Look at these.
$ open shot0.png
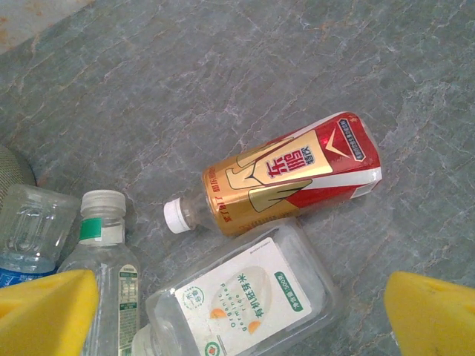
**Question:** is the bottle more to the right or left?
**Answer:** right

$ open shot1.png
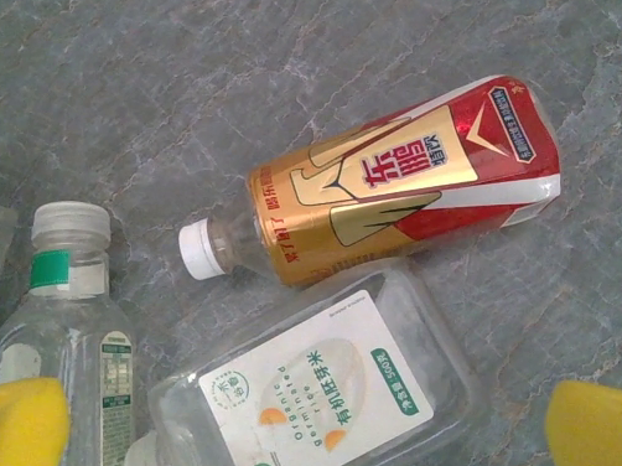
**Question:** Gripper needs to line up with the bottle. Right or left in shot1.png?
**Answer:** left

